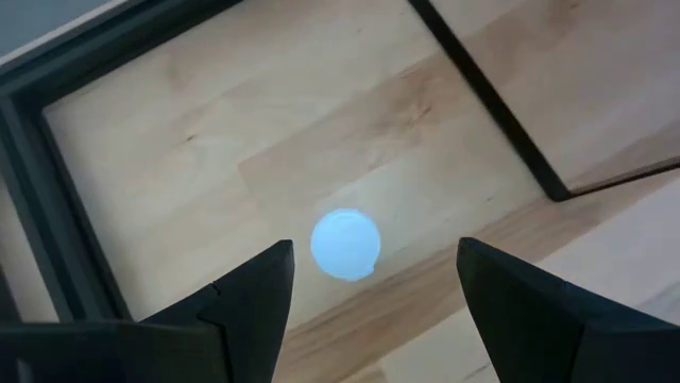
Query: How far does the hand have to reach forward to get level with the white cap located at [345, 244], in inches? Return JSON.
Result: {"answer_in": 0.6}
